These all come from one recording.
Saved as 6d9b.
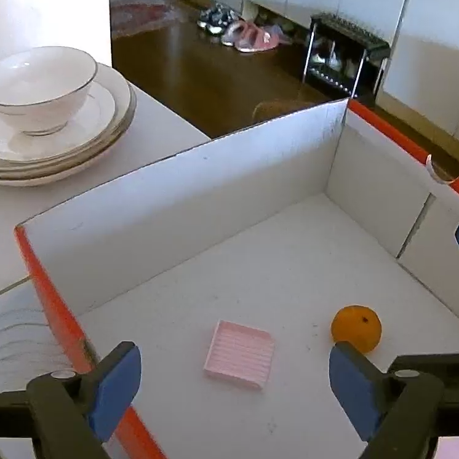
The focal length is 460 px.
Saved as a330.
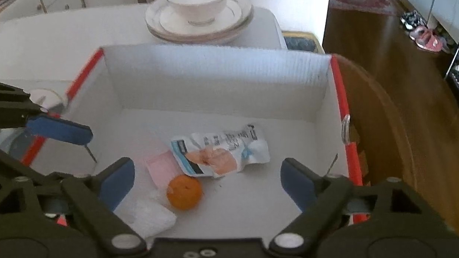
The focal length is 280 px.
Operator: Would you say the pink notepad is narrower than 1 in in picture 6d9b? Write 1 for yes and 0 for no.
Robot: 0
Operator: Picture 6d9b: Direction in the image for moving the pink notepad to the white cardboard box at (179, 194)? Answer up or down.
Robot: Up
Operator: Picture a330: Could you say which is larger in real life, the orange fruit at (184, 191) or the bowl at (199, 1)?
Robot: The bowl
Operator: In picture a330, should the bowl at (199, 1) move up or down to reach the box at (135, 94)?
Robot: Down
